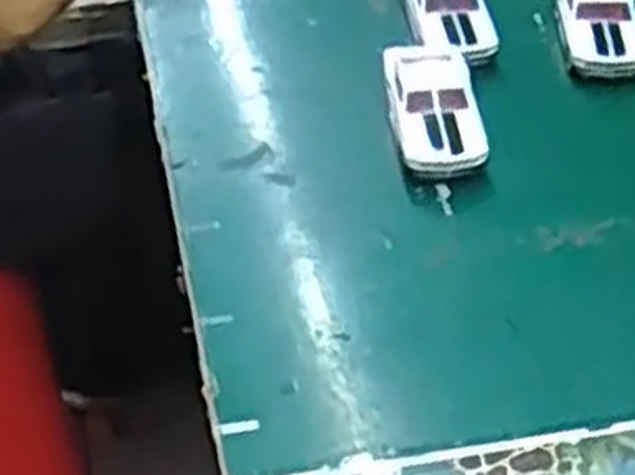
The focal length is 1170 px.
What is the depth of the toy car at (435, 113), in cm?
75.3
